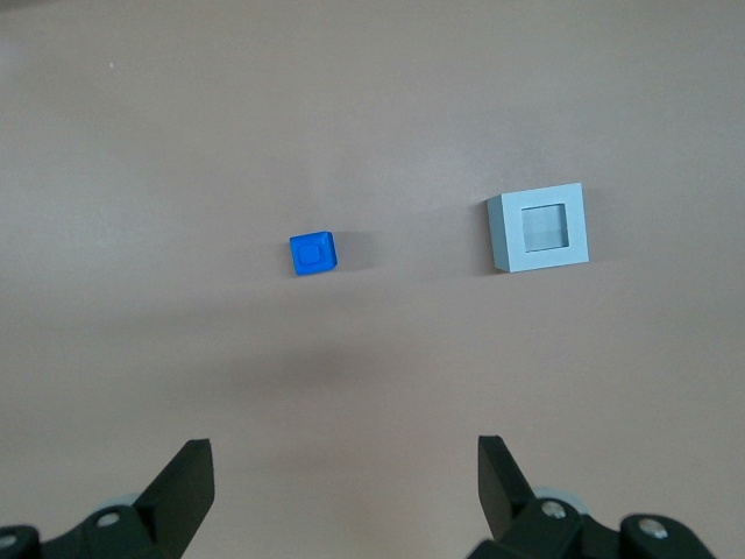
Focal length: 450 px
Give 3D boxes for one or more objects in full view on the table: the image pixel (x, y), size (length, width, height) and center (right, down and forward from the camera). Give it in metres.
1. light blue square block: [544, 227], [0.101, 0.090, 0.079], [0.195, -0.062, 0.547] m

